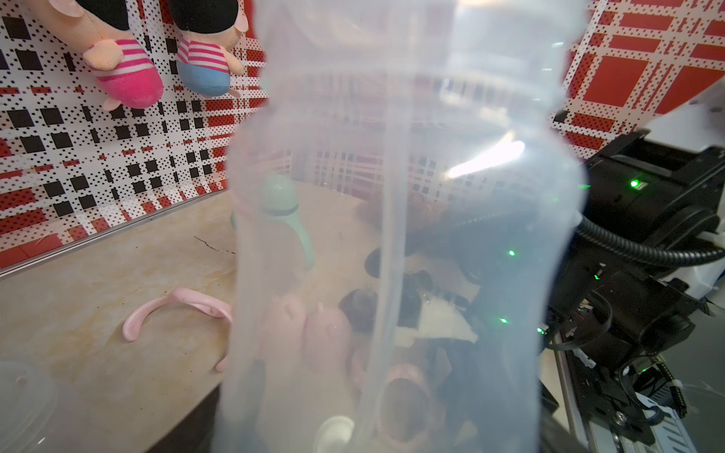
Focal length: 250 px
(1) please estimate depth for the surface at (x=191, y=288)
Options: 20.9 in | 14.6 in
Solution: 14.6 in
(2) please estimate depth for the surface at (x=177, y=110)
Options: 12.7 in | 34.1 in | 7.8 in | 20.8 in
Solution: 20.8 in
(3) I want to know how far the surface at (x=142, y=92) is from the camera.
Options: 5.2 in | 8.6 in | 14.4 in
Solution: 14.4 in
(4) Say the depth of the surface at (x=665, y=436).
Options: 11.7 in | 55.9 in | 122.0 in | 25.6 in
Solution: 11.7 in
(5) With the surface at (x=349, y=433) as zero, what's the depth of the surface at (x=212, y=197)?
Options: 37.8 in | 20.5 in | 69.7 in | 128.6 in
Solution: 20.5 in
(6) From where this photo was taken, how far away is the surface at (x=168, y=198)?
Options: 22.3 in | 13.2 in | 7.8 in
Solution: 22.3 in
